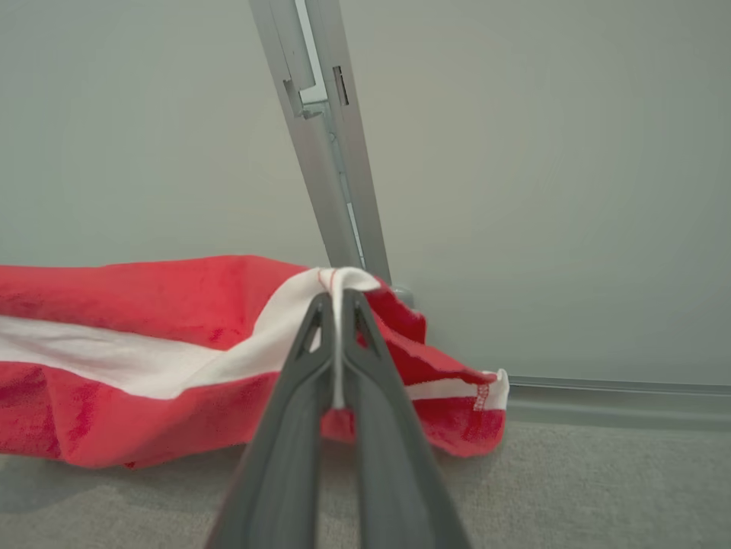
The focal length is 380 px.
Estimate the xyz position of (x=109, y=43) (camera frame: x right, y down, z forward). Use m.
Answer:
(-0.267, -0.242, 0.358)

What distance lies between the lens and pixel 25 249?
1.850 ft

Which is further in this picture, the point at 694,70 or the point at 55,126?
the point at 55,126

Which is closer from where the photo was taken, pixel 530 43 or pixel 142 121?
pixel 530 43

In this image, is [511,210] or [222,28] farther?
[511,210]

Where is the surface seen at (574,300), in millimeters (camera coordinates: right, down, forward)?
(235, 29, 450)

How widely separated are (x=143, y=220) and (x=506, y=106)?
454mm

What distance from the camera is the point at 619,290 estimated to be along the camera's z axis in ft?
1.42

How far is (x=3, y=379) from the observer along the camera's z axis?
17.5 cm

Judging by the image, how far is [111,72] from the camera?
0.37m

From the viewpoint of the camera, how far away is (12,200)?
505 mm

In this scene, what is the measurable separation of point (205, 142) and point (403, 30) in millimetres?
235

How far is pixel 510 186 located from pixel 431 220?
8.5 centimetres

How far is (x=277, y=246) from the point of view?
46.7cm

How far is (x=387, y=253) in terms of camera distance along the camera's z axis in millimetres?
464

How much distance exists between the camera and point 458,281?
467 millimetres

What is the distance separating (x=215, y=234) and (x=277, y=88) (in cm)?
20.3

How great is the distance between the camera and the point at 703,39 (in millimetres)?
298

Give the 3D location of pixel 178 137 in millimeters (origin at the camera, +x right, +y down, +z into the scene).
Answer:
(-212, -156, 405)

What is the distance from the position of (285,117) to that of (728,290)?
1.595ft

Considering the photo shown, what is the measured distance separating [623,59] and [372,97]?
0.21 meters
